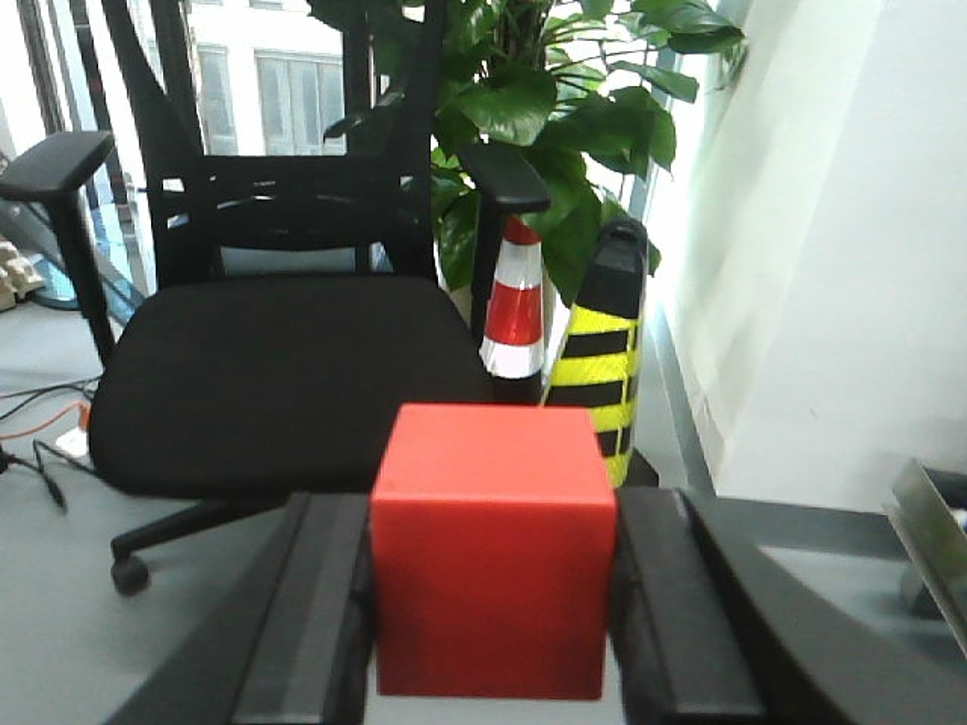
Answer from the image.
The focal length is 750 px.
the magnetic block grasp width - 3.2cm.
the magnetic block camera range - 9.3cm.
